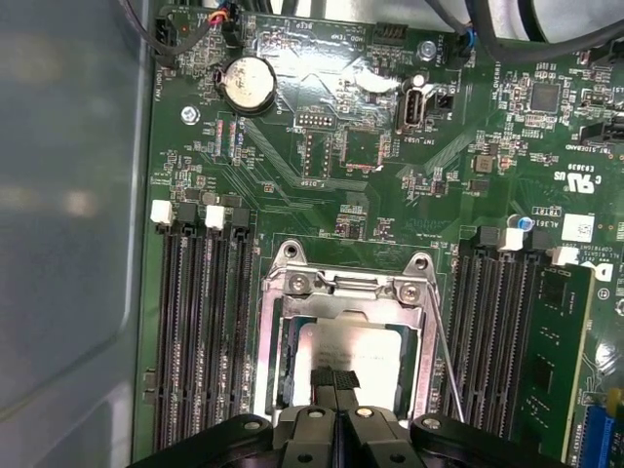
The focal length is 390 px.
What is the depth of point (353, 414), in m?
0.112
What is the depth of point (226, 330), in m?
0.167
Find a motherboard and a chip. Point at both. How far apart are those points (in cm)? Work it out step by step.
Motherboard: at (384, 204), depth ≈ 16.5 cm
Chip: at (544, 97), depth ≈ 16.2 cm
Difference in the image plane ≈ 8.1 cm
Depth difference = 16.5 − 16.2 = 0.3 cm
Distance = √(difference in the image plane² + depth difference²) = √(8.1² + 0.3²) = 8.1 cm
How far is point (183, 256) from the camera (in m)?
0.163
